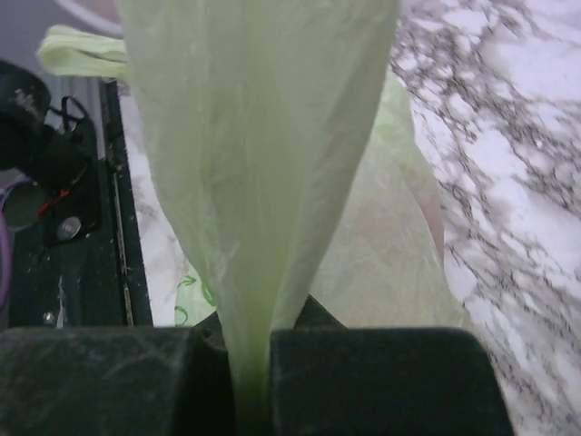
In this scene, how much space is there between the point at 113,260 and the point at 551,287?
405 millimetres

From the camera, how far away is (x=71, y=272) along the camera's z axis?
38.1 centimetres

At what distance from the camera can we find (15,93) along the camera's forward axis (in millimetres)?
339

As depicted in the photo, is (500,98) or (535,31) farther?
(535,31)

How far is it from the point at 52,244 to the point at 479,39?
21.57 inches

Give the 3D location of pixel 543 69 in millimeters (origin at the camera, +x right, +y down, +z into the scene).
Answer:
(262, -157, 369)

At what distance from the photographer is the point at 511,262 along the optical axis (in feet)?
0.931

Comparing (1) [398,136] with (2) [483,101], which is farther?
(2) [483,101]

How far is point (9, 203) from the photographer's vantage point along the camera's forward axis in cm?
45.9

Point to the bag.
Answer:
[259,136]

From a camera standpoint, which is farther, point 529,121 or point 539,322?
point 529,121

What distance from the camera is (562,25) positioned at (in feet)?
1.286

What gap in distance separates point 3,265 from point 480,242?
1.643ft

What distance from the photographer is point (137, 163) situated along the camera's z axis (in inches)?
17.33

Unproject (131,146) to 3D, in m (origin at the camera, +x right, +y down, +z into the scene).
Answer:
(-0.209, -0.095, 0.458)

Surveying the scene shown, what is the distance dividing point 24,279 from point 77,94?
310 millimetres

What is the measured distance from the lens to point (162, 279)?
13.83 inches

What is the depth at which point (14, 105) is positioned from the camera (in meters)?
0.332
